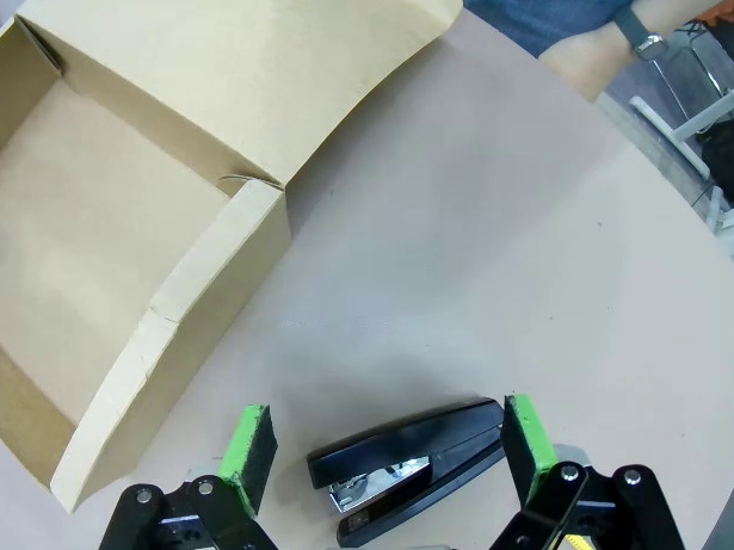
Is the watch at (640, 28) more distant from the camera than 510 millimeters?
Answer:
No
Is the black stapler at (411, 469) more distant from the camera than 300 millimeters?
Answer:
No
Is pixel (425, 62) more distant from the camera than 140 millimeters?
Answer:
Yes
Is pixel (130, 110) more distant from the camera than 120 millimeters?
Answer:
Yes
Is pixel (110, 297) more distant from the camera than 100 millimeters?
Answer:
Yes
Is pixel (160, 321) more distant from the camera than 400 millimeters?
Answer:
No
